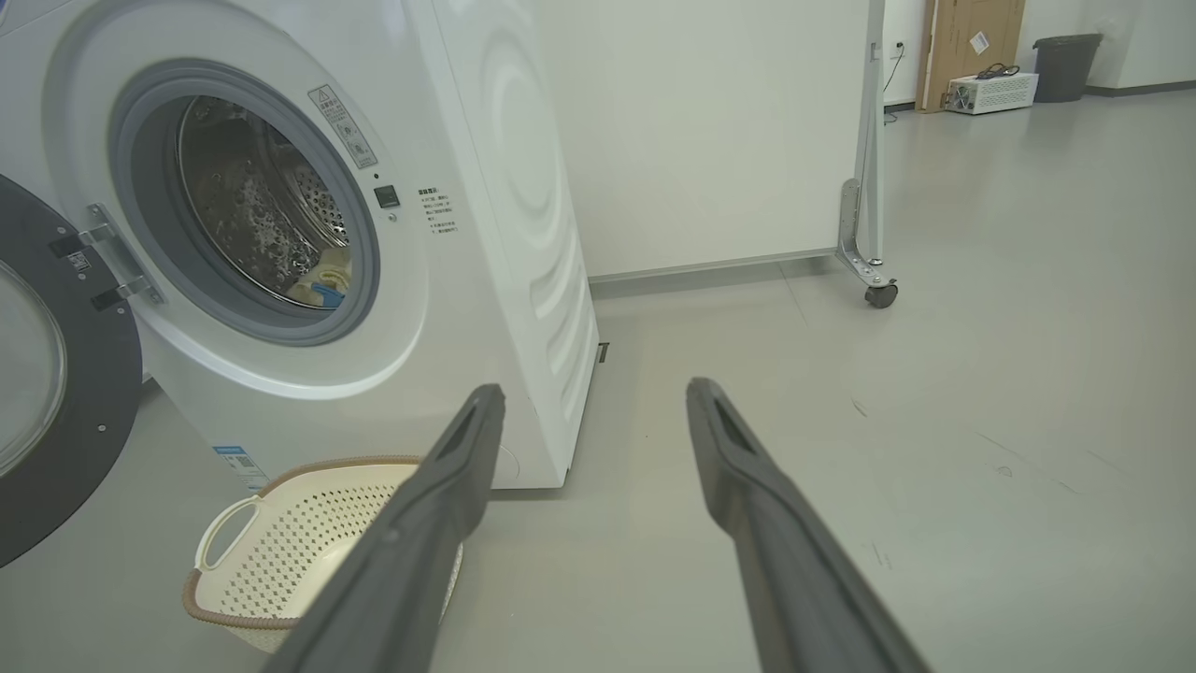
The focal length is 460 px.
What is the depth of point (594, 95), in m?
0.967
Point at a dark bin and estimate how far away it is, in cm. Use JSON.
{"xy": [1063, 66], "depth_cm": 215.2}
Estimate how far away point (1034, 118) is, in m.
2.106
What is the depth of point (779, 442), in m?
0.717
